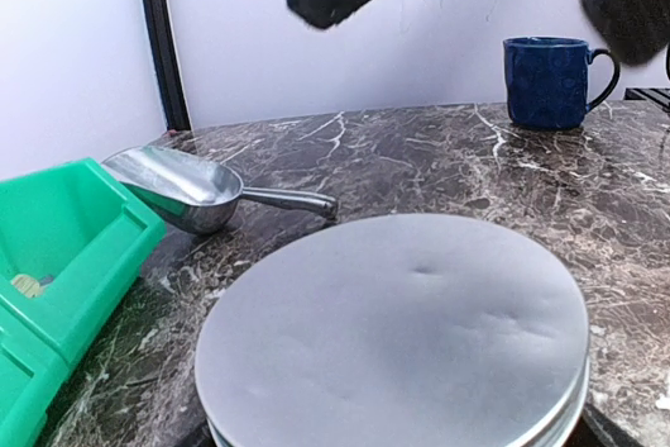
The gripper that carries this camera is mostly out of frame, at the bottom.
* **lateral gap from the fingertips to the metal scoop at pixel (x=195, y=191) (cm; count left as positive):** 13.5
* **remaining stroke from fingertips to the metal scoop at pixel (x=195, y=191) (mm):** 185
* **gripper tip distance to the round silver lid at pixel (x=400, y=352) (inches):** 1.3
